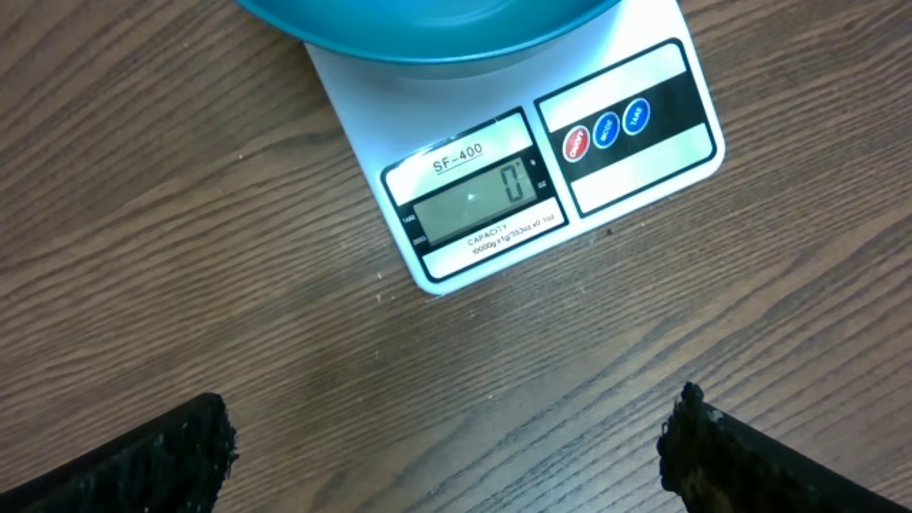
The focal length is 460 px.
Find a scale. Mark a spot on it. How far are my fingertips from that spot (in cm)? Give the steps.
Where the fingertips would meet: pixel (453, 421), depth ≈ 9.5 cm
Scale: pixel (510, 156), depth ≈ 20.2 cm
Forward = object depth - fingertip depth = 20.2 - 9.5 = 10.7 cm
Right of the fingertips ≈ 2.4 cm
Down from the fingertips ≈ -7.8 cm
Straight-line distance = √(forward² + right² + down²) = √(10.7² + 2.4² + (-7.8)²) = 13.5 cm
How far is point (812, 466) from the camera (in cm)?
6.6
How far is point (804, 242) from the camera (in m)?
0.22
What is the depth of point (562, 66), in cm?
19.7
